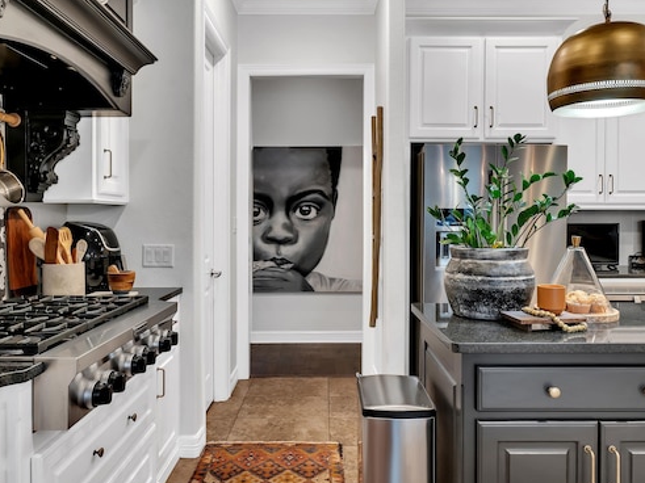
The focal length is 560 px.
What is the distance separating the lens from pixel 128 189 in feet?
9.40

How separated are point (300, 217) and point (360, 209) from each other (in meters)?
0.61

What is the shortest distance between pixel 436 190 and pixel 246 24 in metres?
2.02

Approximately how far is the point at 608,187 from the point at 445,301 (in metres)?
1.62

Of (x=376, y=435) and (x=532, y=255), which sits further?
(x=532, y=255)

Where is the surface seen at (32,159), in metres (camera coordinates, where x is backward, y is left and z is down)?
(-2.30, 1.17, -0.33)

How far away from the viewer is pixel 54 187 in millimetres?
2487

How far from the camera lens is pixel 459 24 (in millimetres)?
3569

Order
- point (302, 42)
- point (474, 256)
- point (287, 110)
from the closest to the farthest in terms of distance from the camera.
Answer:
point (474, 256)
point (302, 42)
point (287, 110)

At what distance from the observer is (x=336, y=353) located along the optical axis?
5196mm

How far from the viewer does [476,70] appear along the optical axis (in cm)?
366

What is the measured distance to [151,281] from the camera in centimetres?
288

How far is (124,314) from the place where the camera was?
2.08m

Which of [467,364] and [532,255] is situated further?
[532,255]

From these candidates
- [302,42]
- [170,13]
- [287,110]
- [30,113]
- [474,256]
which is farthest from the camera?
[287,110]

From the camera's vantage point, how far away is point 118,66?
220 centimetres

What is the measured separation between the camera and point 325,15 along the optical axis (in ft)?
13.9

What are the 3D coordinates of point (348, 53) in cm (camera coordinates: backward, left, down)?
(-422, -20, -143)

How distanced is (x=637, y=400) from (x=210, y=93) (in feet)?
9.94

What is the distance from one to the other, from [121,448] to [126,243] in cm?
128

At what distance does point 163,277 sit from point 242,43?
2179 mm

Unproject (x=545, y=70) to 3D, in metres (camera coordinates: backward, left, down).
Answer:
(-3.65, -1.48, -1.14)
